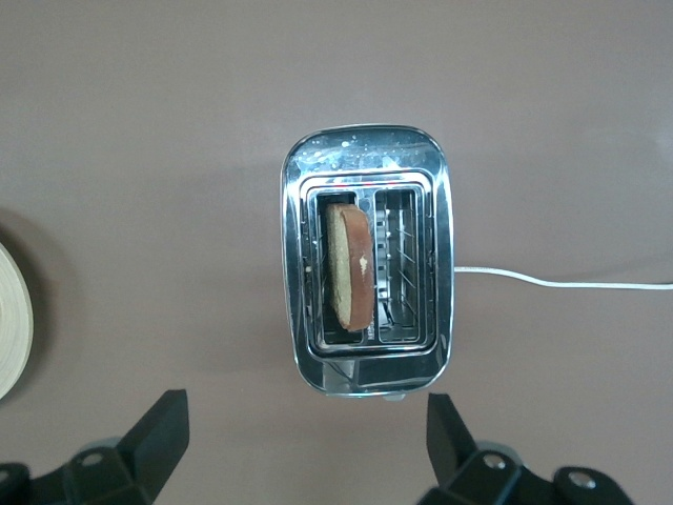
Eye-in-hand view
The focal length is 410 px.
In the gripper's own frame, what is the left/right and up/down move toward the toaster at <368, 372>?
4.0 centimeters to the right; 7.5 centimeters down
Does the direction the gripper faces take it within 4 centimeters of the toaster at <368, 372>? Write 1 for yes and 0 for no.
0
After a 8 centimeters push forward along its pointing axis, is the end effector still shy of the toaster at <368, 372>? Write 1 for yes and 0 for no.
1
